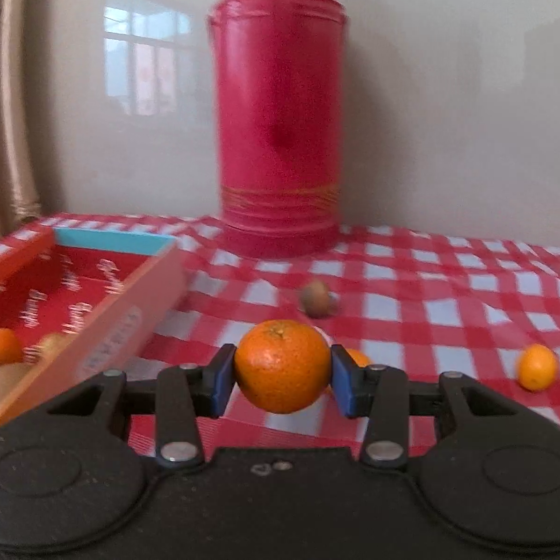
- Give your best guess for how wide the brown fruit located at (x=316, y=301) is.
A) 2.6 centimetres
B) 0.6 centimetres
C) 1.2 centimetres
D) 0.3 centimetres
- A
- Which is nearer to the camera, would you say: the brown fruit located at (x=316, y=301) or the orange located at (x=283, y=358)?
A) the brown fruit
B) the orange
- B
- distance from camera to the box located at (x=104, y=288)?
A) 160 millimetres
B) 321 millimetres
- B
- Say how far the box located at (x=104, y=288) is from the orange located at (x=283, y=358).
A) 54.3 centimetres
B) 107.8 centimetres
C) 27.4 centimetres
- C
